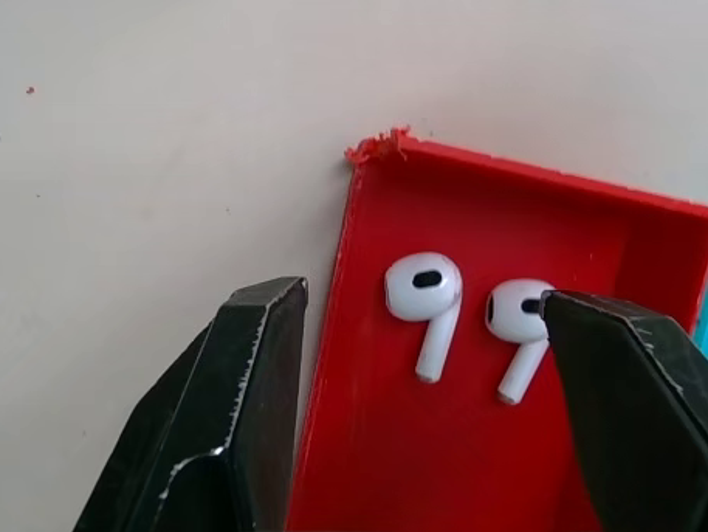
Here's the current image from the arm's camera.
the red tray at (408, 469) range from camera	5.8 in
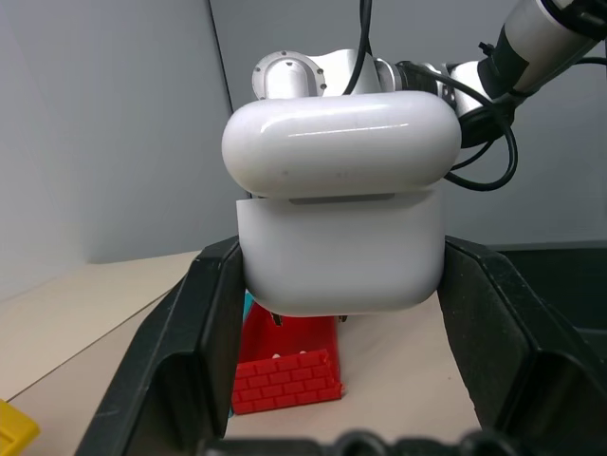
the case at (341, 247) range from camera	3.4 in
